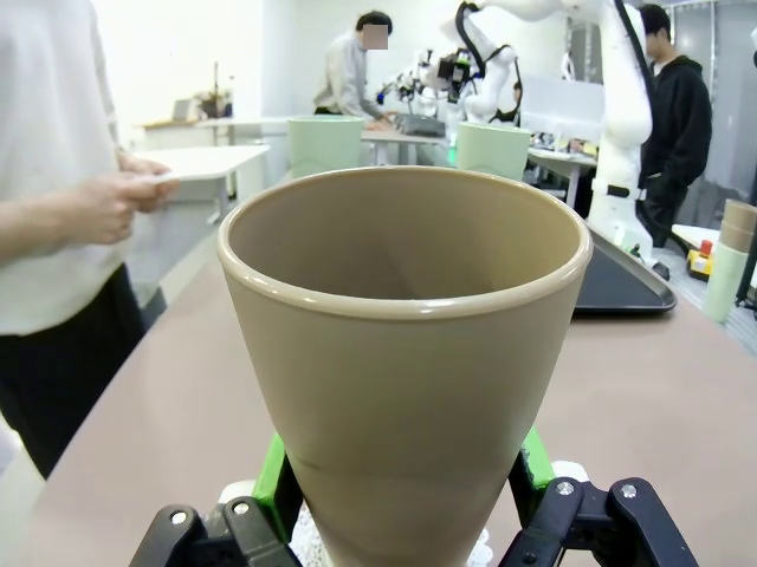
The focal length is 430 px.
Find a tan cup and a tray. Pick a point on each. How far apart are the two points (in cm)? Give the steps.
Tan cup: at (414, 280), depth ≈ 13.4 cm
Tray: at (621, 288), depth ≈ 45.6 cm
Gap across the image ≈ 27.7 cm
Depth gap = 45.6 − 13.4 = 32.2 cm
Straight-line distance = √(gap across the image² + depth gap²) = √(27.7² + 32.2²) = 42.5 cm
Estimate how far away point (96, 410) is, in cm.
24.6
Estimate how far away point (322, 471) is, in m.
0.090
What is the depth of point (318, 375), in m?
0.071
